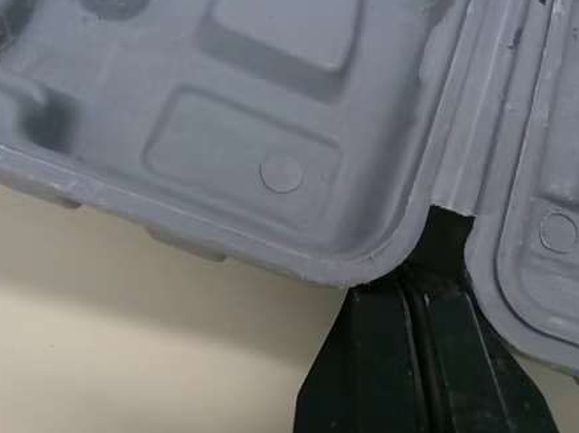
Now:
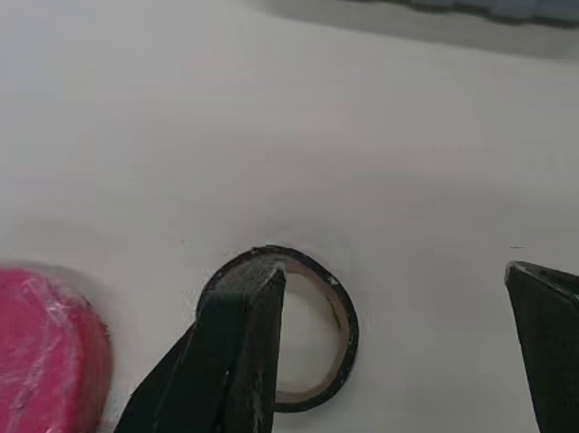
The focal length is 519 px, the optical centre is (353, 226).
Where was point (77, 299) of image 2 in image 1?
out of view
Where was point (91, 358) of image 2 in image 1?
out of view
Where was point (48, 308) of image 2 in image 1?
out of view
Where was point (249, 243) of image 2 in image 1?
out of view
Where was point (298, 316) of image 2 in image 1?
out of view
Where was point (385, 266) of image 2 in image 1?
out of view
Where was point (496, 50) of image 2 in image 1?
hidden
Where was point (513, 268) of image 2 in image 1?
on the gripper
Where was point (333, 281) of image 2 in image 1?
out of view
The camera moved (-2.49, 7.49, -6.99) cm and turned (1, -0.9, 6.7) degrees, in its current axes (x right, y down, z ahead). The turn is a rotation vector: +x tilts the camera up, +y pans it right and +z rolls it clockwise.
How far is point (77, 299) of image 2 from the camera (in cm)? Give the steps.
Match in image 1: out of view, so can't triangulate
Depth by eye ≈ 13.7 cm
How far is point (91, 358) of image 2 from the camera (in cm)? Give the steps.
Match in image 1: out of view, so can't triangulate
Depth by eye ≈ 13.1 cm
